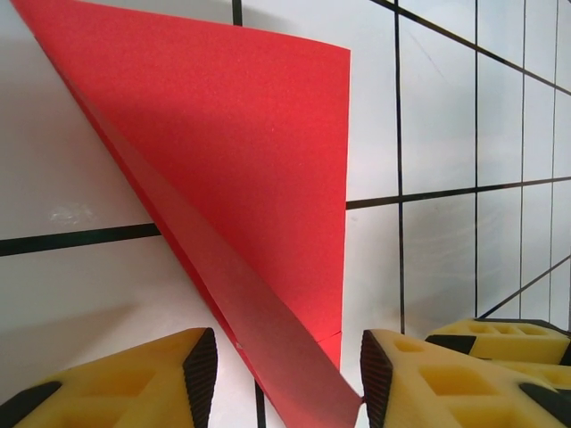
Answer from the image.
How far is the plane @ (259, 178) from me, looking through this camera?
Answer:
12.7 cm
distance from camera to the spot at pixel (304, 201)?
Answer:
14.3 cm
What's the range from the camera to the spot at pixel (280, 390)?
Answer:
13.3 cm
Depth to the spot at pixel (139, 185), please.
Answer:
10.2 cm
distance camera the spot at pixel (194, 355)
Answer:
7.6 cm
